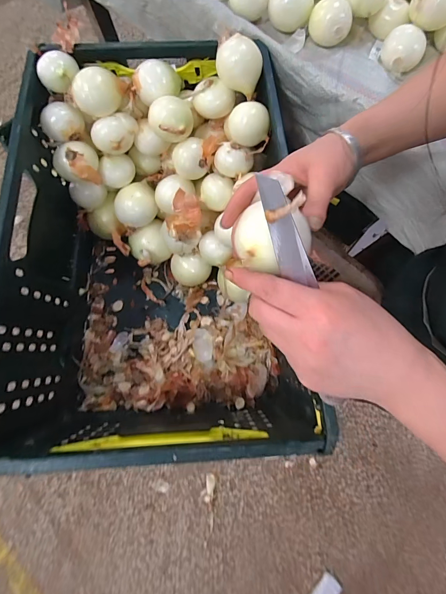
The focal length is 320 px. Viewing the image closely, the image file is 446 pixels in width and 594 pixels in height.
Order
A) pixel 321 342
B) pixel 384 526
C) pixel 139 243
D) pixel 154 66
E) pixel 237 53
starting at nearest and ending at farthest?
pixel 321 342, pixel 237 53, pixel 154 66, pixel 139 243, pixel 384 526

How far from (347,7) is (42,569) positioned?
164.3 centimetres

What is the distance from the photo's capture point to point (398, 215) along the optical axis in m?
0.547

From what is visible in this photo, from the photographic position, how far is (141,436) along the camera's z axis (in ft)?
1.493

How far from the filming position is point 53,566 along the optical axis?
4.016 ft

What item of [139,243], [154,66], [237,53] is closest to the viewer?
[237,53]

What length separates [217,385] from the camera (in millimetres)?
642

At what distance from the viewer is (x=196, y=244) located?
61.2 centimetres

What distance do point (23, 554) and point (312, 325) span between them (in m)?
1.387

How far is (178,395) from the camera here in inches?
25.21

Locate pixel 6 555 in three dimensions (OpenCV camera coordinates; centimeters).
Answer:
(-63.7, 71.7, 123.5)

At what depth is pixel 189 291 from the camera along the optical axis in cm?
70.1

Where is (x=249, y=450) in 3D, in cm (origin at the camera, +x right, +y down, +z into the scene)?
(3.1, 14.6, 38.9)

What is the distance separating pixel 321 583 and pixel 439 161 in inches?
48.86

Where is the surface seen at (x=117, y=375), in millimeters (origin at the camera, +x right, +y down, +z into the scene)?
(-192, 124, 673)

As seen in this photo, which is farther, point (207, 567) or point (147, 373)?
point (207, 567)

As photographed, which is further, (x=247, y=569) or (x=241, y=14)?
(x=247, y=569)

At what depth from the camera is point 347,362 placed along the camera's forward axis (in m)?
0.231

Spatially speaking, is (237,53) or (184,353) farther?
(184,353)

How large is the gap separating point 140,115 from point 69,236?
266mm

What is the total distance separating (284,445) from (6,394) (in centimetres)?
33.9

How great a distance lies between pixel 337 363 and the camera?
0.233 metres

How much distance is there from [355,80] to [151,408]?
2.132 feet
